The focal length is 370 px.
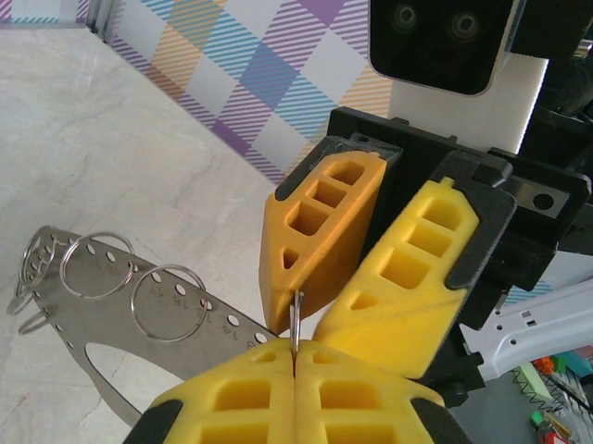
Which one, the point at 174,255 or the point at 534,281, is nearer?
the point at 534,281

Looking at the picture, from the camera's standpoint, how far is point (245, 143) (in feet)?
2.45

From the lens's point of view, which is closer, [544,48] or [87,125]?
[544,48]

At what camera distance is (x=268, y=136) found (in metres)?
0.72

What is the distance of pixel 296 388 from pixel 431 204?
0.224 ft

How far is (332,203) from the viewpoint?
117 mm

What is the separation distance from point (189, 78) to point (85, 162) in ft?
1.13

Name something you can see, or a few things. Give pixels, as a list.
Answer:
- keyring [134, 309]

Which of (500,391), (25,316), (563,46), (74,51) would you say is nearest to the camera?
(563,46)

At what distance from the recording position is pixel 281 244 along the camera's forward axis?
10.3 centimetres

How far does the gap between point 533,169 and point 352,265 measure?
0.233 ft

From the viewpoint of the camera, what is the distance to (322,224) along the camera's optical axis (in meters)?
0.11

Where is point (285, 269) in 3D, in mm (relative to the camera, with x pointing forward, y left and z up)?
(98, 1, -12)

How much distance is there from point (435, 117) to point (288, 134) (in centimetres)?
58.6

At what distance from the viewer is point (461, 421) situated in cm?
53.9

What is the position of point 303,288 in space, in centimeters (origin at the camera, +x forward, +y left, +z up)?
(10.0, -0.3, -1.8)

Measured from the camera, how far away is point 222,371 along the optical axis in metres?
0.07

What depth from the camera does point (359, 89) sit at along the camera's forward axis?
62.7 centimetres
